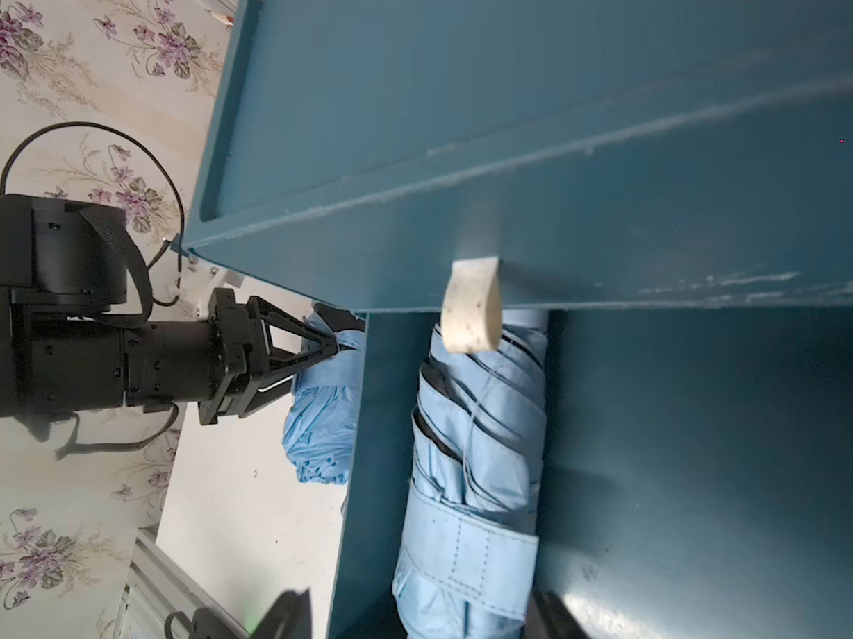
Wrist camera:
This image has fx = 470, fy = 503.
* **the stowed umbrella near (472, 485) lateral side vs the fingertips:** right
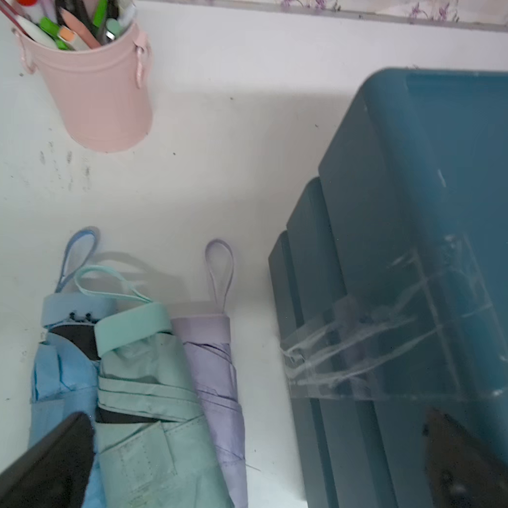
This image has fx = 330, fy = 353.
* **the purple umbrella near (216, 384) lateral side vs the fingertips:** left
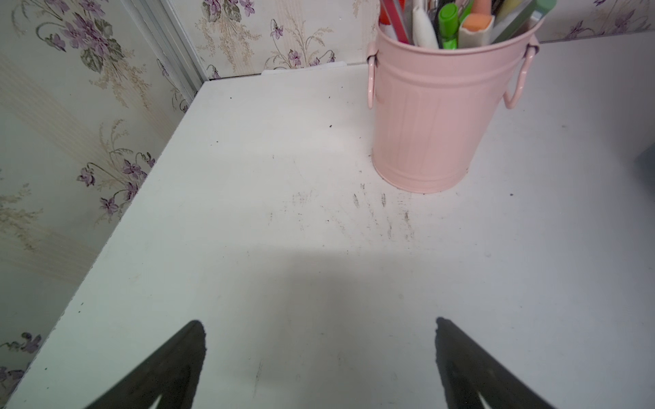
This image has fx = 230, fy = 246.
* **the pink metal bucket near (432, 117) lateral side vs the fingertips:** right
